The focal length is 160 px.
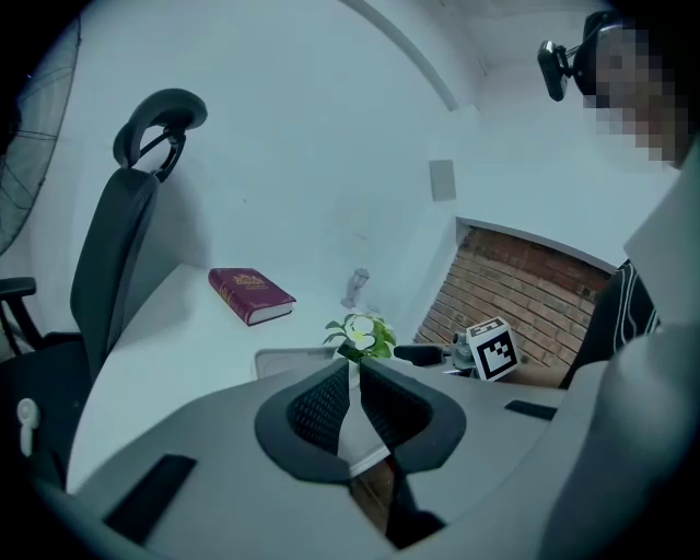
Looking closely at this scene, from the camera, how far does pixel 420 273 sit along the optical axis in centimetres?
82.5

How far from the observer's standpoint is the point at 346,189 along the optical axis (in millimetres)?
589

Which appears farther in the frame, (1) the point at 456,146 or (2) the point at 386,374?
(1) the point at 456,146

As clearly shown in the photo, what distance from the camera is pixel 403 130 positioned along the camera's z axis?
58.9 centimetres

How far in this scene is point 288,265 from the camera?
1.936 ft

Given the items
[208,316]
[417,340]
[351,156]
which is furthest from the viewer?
[417,340]

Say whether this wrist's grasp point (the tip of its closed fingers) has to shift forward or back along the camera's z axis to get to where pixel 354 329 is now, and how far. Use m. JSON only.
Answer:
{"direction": "forward", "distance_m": 0.147}

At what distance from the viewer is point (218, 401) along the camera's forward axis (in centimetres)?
5.2

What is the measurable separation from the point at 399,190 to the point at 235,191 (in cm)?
67.7

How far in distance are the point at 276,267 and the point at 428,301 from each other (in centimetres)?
82.9

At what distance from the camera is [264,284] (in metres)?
0.454

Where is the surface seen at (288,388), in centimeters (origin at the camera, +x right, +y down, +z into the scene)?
(-3.1, 5.4, 7.0)

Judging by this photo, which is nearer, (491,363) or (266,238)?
(491,363)

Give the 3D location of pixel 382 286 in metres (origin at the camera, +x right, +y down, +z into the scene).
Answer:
(0.172, 0.035, 0.880)

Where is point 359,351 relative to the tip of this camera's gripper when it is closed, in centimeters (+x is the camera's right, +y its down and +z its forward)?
(0.6, 6.0, 13.6)

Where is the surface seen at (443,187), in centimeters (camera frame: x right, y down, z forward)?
(50.0, -49.5, 75.1)

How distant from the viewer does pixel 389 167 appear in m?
0.640

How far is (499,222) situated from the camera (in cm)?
60.1

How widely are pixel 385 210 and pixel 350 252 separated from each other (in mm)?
255

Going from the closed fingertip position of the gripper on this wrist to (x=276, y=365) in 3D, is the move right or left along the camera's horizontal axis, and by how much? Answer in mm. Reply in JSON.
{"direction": "left", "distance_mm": 134}

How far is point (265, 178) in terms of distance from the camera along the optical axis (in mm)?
440

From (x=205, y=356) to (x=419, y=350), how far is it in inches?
15.06

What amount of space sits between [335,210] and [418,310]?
0.698 metres

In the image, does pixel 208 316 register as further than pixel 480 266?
No

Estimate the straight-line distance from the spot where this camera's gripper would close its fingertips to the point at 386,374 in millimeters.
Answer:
28

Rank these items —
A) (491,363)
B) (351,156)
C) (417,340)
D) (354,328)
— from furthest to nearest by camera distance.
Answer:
1. (417,340)
2. (351,156)
3. (354,328)
4. (491,363)

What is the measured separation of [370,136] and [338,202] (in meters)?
0.316
